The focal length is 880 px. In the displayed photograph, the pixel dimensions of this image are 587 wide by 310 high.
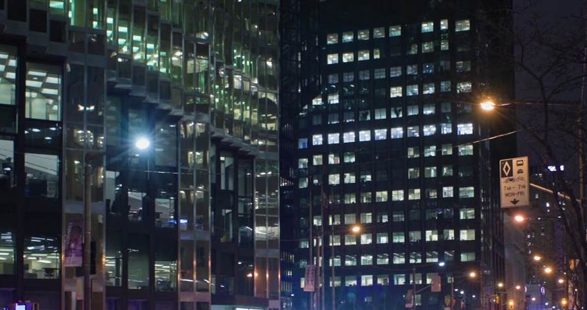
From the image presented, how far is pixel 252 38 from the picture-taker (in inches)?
2940

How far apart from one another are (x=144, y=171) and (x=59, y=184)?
31.6 ft

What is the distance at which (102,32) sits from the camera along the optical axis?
5576 cm

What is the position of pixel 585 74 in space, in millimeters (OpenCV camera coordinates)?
(5795, -1600, 17318)

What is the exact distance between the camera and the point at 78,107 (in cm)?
5452

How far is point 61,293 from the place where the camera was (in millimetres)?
52342

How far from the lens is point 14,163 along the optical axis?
51.2m

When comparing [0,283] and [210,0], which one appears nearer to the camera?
[0,283]

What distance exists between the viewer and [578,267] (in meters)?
41.3

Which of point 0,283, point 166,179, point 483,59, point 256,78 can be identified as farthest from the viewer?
point 256,78

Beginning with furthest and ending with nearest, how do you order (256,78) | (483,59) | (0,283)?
(256,78) → (0,283) → (483,59)

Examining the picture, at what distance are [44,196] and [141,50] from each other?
43.0ft

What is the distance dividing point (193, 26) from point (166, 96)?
21.6 feet

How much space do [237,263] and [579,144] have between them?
53904mm

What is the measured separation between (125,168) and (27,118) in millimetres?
9628

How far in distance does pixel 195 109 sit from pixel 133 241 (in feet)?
34.9

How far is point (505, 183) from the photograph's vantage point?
2623 centimetres

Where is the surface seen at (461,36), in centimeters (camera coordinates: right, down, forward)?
(423, -297, 2210)

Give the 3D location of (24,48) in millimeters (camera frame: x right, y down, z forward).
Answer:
(-15293, -6054, 51578)

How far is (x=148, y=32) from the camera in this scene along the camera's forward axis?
61.6 m

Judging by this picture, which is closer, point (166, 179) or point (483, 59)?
point (483, 59)

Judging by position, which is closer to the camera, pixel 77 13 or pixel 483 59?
pixel 483 59

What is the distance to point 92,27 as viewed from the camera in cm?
5546
